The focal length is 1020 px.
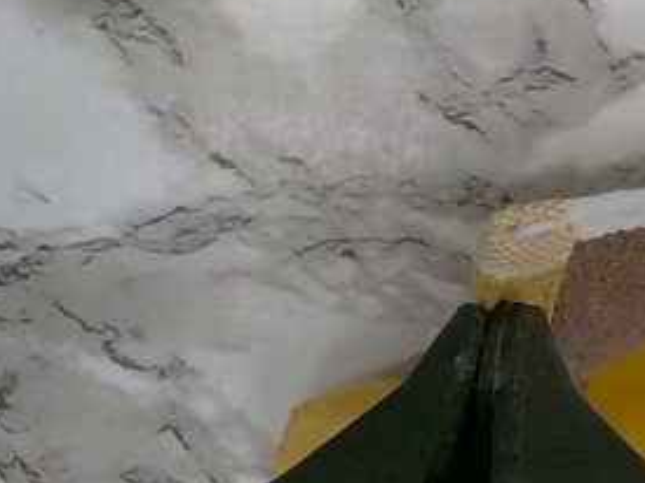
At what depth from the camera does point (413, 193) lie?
23.8 cm

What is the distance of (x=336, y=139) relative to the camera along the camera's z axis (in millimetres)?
240

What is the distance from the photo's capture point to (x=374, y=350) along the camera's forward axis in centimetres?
24.2

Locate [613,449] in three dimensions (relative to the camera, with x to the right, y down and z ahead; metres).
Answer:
(0.026, 0.019, 0.088)

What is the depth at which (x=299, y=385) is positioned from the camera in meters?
0.24

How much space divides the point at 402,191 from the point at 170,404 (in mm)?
73

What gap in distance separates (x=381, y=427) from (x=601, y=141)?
0.497ft

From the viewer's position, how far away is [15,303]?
253 millimetres

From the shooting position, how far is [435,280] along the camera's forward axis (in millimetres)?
239

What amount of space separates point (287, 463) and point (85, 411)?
48mm

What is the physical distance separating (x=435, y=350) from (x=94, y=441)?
14.9 centimetres

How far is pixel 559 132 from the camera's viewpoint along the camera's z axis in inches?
9.15

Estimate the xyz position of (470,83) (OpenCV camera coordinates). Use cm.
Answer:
(3.5, -3.7, 23.5)

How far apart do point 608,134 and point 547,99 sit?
0.02m

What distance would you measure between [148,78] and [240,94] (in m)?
0.02

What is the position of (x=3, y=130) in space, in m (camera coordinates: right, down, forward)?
(-0.070, -0.026, 0.251)

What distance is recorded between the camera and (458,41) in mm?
235

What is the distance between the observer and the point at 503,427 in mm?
96
